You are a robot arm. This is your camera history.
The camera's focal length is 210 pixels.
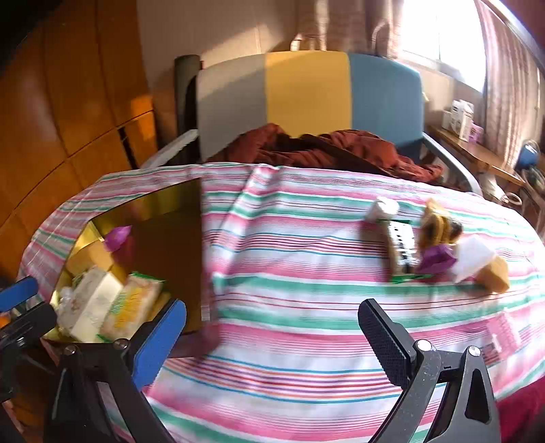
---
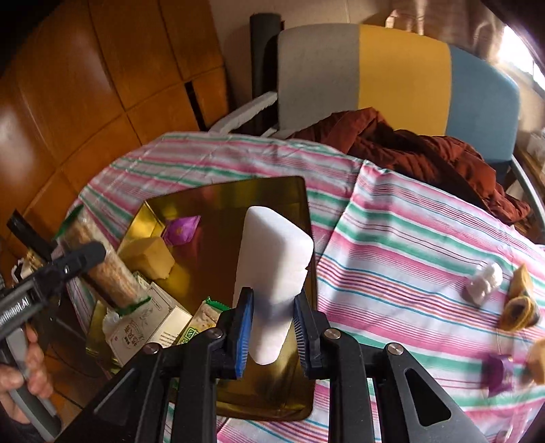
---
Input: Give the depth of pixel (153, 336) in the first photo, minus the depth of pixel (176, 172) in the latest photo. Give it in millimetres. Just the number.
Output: -384
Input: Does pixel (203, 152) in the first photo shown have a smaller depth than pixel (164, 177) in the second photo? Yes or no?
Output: No.
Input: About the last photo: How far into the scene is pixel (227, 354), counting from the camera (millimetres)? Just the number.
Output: 73
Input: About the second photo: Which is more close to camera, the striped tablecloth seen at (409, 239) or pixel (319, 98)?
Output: striped tablecloth seen at (409, 239)
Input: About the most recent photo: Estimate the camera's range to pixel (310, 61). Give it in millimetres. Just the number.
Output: 643
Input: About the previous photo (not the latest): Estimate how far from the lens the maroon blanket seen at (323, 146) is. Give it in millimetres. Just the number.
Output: 518
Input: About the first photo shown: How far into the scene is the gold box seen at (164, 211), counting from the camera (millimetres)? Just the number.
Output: 363
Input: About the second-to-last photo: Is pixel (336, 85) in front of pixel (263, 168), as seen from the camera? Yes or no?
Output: No.
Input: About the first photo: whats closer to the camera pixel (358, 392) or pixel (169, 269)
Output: pixel (358, 392)
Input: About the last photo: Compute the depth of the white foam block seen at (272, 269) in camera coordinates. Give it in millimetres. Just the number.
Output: 109
